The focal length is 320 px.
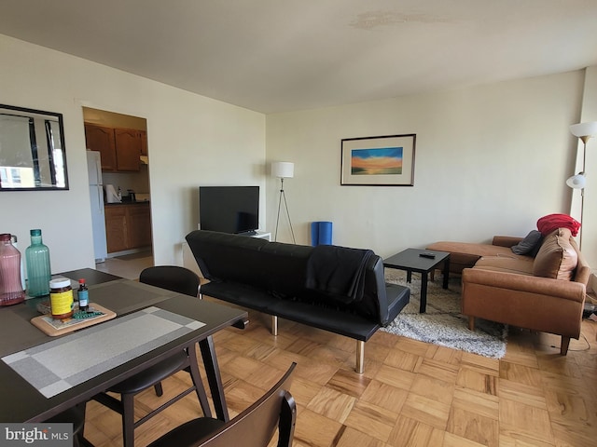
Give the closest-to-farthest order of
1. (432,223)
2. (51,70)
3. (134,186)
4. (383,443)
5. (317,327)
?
(383,443)
(317,327)
(51,70)
(432,223)
(134,186)

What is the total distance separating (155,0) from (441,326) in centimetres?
343

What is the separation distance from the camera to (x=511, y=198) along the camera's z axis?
4.04 metres

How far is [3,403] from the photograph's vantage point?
0.74 meters

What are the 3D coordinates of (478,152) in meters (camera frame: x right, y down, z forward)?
(2.37, -0.94, 4.18)

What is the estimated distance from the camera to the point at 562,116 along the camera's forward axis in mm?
3697

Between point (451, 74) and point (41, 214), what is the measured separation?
461 cm

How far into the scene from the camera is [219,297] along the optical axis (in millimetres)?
2672

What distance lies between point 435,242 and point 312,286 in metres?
3.03

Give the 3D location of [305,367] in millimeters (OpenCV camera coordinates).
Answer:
(49, 1007, 2223)

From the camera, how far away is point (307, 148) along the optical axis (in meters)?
5.51

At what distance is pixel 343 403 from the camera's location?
1858 mm

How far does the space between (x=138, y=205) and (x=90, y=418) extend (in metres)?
4.33

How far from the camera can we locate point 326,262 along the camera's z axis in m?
2.06

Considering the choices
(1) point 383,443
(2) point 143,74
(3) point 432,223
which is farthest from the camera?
(3) point 432,223

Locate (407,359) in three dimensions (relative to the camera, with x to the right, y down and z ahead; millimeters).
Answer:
(797, 1002, 2332)

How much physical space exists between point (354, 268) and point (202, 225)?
300cm

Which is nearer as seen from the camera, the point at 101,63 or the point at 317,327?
the point at 317,327

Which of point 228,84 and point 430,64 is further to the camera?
point 228,84

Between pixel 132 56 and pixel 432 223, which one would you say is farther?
pixel 432 223

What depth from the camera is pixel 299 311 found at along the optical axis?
91.9 inches

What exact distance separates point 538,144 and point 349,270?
3415mm

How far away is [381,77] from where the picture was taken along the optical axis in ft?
12.4
